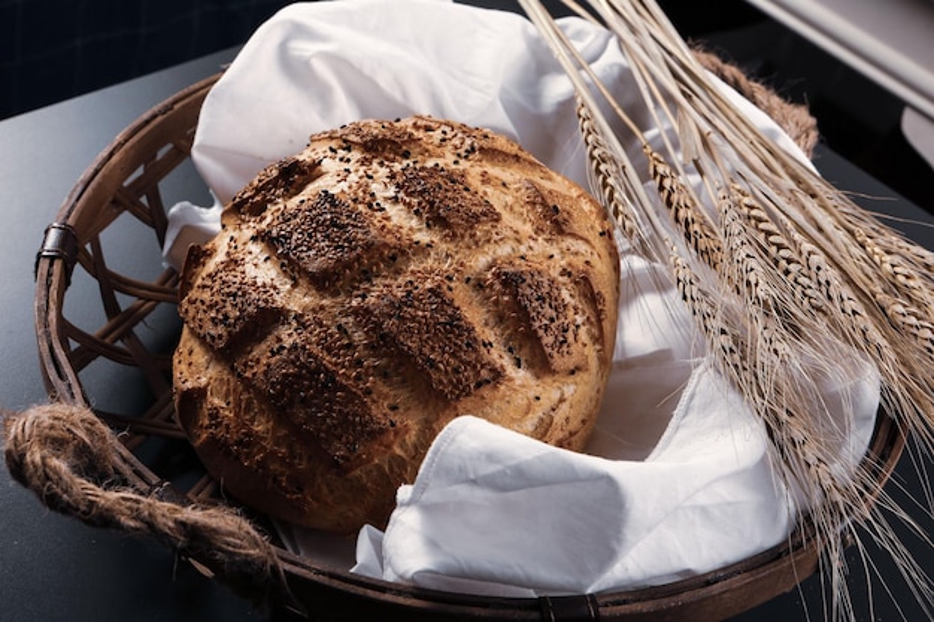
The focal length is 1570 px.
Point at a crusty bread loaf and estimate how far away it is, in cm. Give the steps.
Location: (390, 313)
Edges: (181, 418), (602, 209)
Size in pixels = √((602 - 181)² + (418 - 209)²) = 470 px
Physical size ≈ 21.3 cm
Depth = focal length × physical size / size in pixels = 1570 × 21.3 / 470 = 71.2 cm
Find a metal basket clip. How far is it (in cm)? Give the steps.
Location: (58, 246)
Edges: (36, 278), (63, 222)
Size in pixels = √((63 - 36)² + (278 - 222)²) = 62 px
Physical size ≈ 3.0 cm
Depth = focal length × physical size / size in pixels = 1570 × 3.0 / 62 = 76.0 cm
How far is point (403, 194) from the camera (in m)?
0.735
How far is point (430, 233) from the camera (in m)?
0.723
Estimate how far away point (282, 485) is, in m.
0.702
